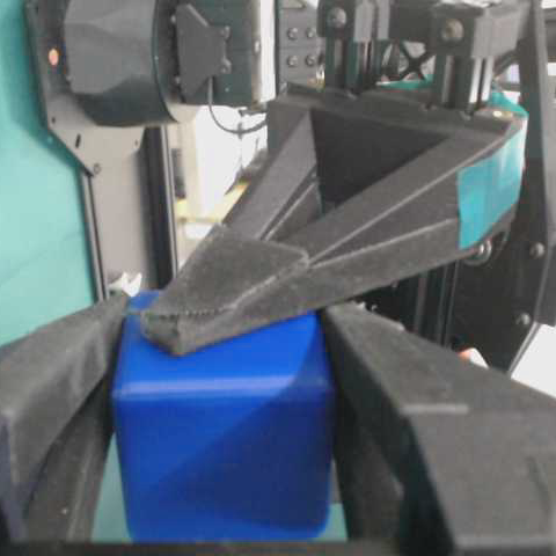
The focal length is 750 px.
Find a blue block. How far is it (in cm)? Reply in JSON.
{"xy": [224, 428], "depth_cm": 12.6}
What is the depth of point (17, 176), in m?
0.536
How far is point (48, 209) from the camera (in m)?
0.576
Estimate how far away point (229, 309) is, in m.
0.132
